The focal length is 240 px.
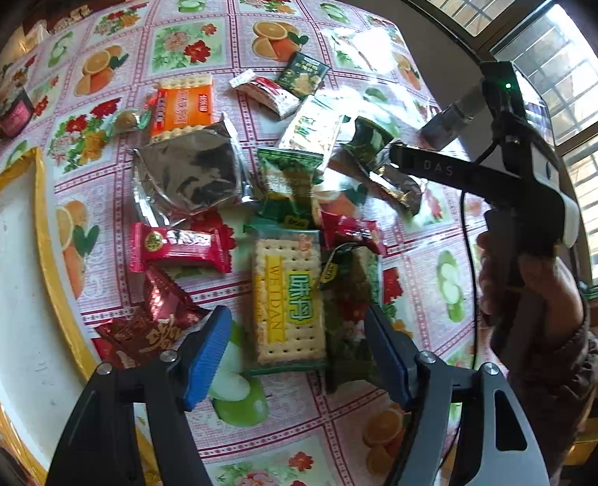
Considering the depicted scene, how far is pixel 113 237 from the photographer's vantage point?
140mm

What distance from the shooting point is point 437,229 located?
0.243m

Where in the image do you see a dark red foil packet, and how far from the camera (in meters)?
(152,323), 0.108 meters

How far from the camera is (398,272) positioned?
0.209m

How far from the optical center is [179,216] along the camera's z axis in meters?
0.149

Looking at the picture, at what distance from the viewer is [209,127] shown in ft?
0.468

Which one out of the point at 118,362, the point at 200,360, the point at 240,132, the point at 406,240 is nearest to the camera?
the point at 200,360

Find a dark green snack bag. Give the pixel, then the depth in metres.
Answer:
[351, 304], 0.185 metres

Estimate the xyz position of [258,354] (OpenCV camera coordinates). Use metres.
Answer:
(-0.026, 0.071, 0.138)

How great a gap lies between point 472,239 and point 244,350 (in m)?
0.313

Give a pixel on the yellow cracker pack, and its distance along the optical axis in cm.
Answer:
(285, 299), 15.2 cm

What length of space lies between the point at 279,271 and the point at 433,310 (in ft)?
0.554

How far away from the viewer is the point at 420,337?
0.650ft

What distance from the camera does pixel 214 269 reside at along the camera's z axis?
0.522 ft

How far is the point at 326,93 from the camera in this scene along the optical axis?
249 millimetres

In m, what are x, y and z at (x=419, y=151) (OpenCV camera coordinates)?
(0.080, -0.061, 0.136)

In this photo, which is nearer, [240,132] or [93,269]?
[93,269]

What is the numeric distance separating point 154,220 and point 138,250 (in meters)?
0.026

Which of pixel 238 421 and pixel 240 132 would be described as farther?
pixel 240 132

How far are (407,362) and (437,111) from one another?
438mm

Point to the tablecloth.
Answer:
(191, 48)
